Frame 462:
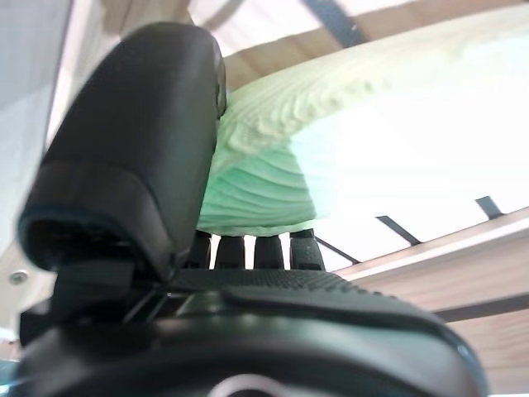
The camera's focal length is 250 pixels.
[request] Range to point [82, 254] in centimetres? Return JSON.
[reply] {"estimate_cm": 5.4}
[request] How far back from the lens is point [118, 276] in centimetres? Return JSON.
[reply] {"estimate_cm": 5.3}
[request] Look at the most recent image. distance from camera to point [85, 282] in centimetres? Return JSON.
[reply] {"estimate_cm": 5.2}
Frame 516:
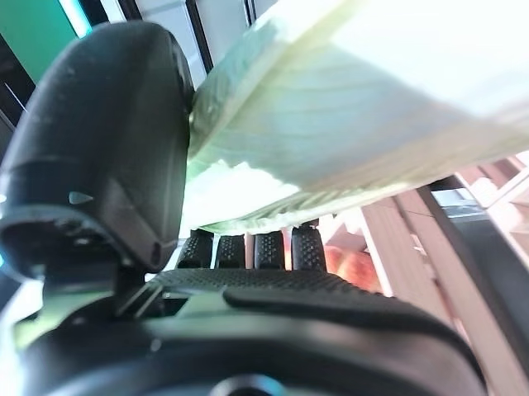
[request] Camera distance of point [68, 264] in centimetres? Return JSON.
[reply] {"estimate_cm": 4.9}
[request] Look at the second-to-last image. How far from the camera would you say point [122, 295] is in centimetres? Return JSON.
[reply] {"estimate_cm": 5.2}
